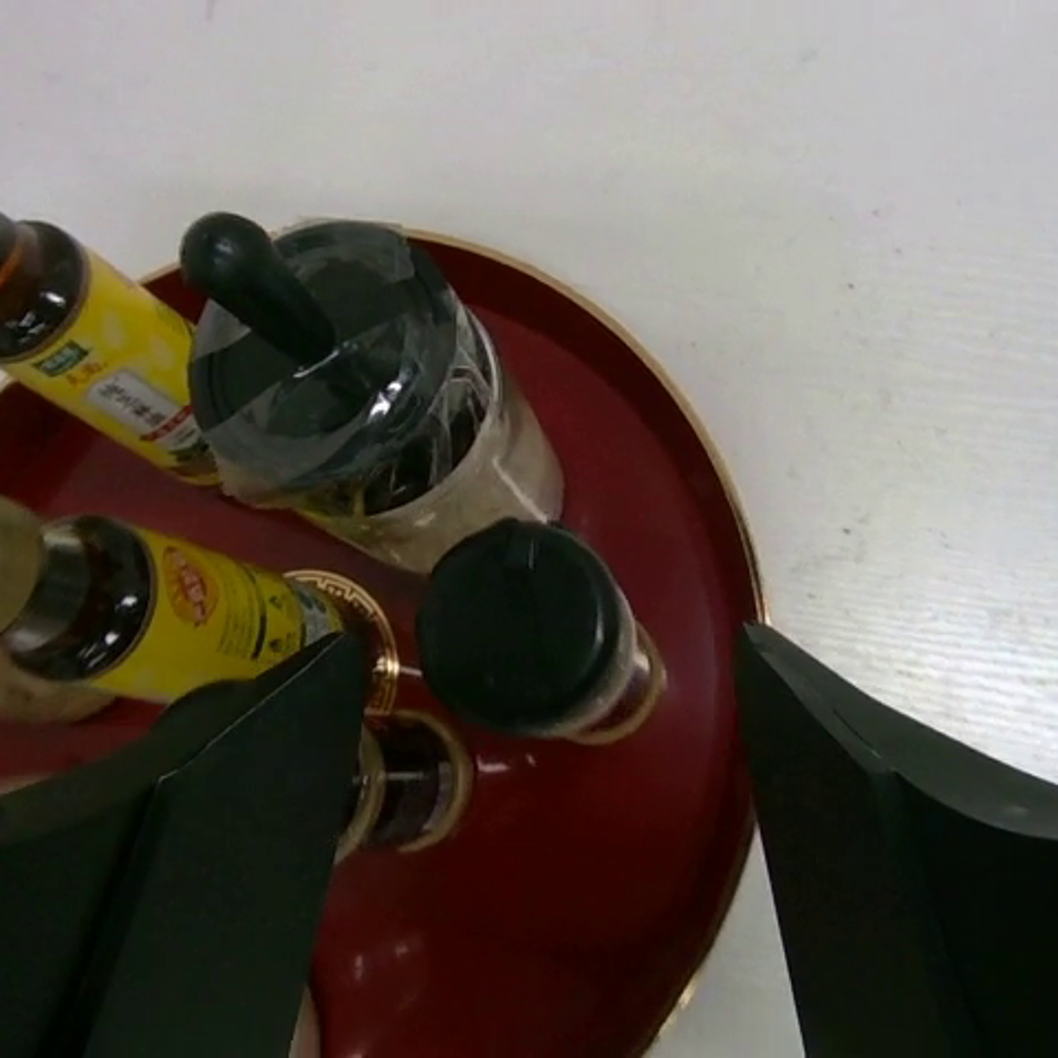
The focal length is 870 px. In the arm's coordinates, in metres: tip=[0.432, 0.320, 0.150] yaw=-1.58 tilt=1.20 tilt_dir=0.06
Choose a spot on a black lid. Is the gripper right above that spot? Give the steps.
Black lid: pixel (521, 616)
Where the gripper would land: (562, 661)
Offset right in the picture ≈ -0.008 m
Offset up in the picture ≈ 0.009 m
Picture right, in the arm's axes = (cos(yaw), sin(yaw)) = (cos(-1.58), sin(-1.58)) = (-0.009, -1.000)
Picture up, in the arm's axes = (-sin(yaw), cos(yaw)) = (1.000, -0.009)
Move = offset right × picture right + offset up × picture up = -0.008 × (-0.009, -1.000) + 0.009 × (1.000, -0.009) = (0.009, 0.008) m
Target = tip + move = (0.432, 0.320) + (0.009, 0.008) = (0.441, 0.328) m
Distance to move = √(0.009² + 0.008²) = 0.012 m
Lined up (within 0.02 m)? 0.012 < 0.02, so yes
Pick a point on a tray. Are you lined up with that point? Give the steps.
Tray: pixel (545, 935)
Where the gripper would land: (562, 661)
Offset right in the picture ≈ -0.029 m
Offset up in the picture ≈ -0.058 m
Picture right, in the arm's axes = (cos(yaw), sin(yaw)) = (cos(-1.58), sin(-1.58)) = (-0.009, -1.000)
Picture up, in the arm's axes = (-sin(yaw), cos(yaw)) = (1.000, -0.009)
Move = offset right × picture right + offset up × picture up = -0.029 × (-0.009, -1.000) + (-0.058) × (1.000, -0.009) = (-0.058, 0.030) m
Target = tip + move = (0.432, 0.320) + (-0.058, 0.030) = (0.374, 0.350) m
Distance to move = √((-0.058)² + 0.030²) = 0.065 m
Lined up (within 0.02 m)? 0.065 ≥ 0.02, so no
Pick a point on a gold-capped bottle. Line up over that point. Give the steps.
Gold-capped bottle: pixel (31, 298)
Where the gripper would land: (562, 661)
Offset right in the picture ≈ -0.124 m
Offset up in the picture ≈ 0.088 m
Picture right, in the arm's axes = (cos(yaw), sin(yaw)) = (cos(-1.58), sin(-1.58)) = (-0.009, -1.000)
Picture up, in the arm's axes = (-sin(yaw), cos(yaw)) = (1.000, -0.009)
Move = offset right × picture right + offset up × picture up = -0.124 × (-0.009, -1.000) + 0.088 × (1.000, -0.009) = (0.089, 0.123) m
Target = tip + move = (0.432, 0.320) + (0.089, 0.123) = (0.521, 0.443) m
Distance to move = √(0.089² + 0.123²) = 0.152 m
Already lined up (within 0.02 m)? 0.152 ≥ 0.02, so no
